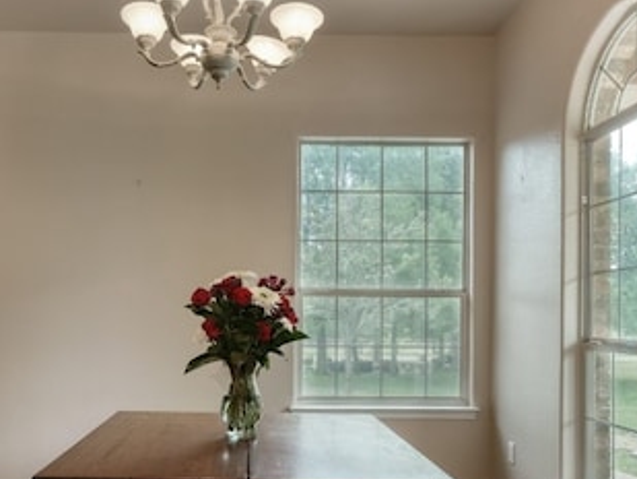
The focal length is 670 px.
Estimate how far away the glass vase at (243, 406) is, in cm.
234.6
